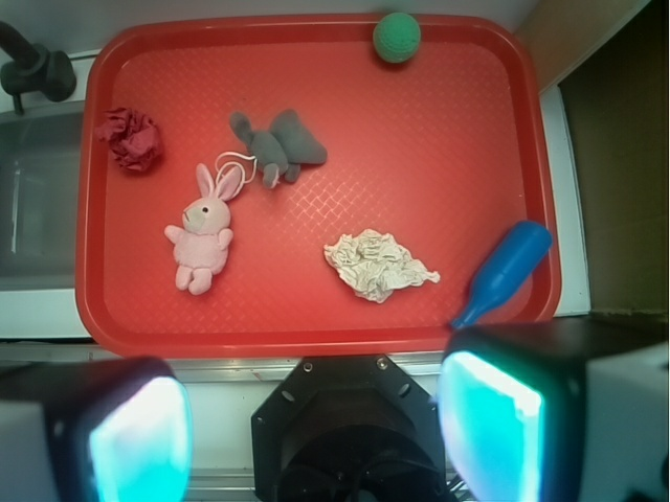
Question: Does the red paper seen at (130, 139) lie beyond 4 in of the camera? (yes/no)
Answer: yes

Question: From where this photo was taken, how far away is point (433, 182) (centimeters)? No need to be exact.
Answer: The depth is 30 cm.

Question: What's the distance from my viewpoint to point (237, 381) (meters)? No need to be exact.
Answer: It's 0.30 m away.

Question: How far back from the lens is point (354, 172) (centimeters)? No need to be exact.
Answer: Roughly 30 cm.

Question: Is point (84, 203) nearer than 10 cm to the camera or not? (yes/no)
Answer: no

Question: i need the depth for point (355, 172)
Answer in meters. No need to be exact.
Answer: The camera is 0.30 m from point (355, 172).

